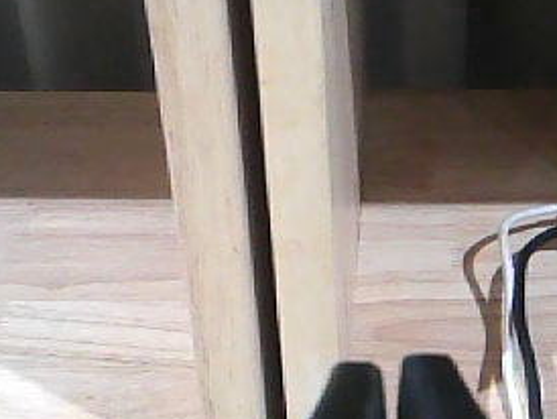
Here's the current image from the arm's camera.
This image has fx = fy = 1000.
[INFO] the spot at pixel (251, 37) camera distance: 26.0 cm.
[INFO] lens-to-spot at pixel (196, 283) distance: 28.4 cm.
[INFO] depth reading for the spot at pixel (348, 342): 35.1 cm.
